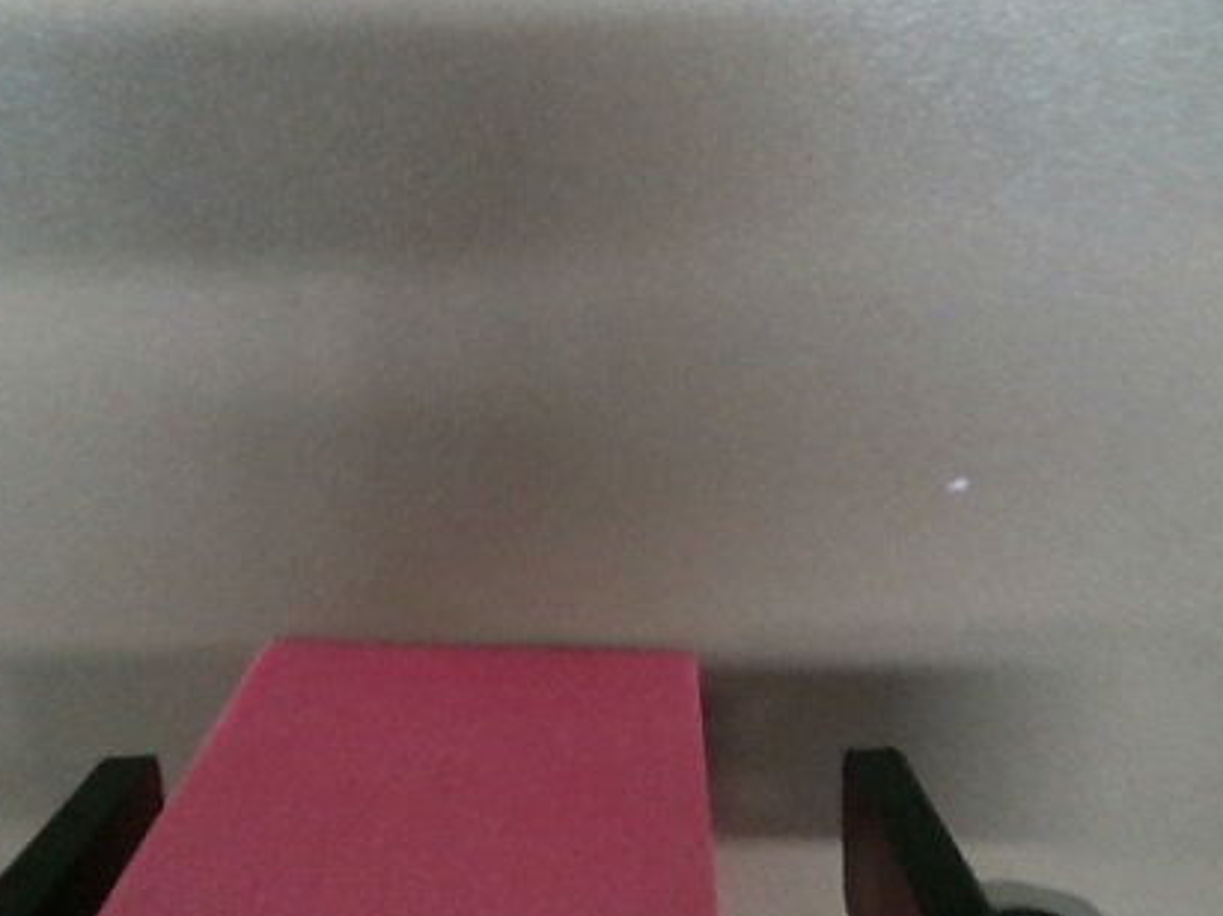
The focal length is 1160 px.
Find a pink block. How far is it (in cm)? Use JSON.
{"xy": [418, 849], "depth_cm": 11.8}
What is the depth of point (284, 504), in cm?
15.2
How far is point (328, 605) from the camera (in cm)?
15.6
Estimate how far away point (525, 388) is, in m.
0.15
